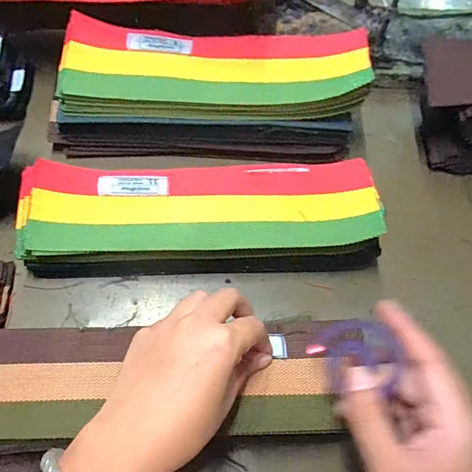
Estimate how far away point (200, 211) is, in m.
0.34
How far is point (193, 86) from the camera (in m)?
0.37
